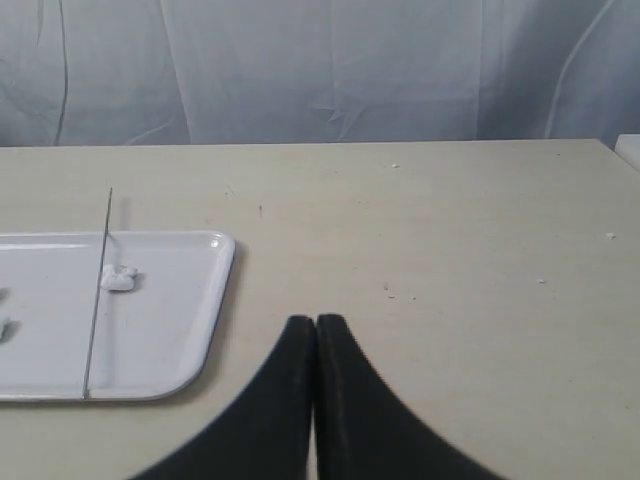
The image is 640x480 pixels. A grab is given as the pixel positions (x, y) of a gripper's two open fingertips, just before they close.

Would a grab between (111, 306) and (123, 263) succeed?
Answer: Yes

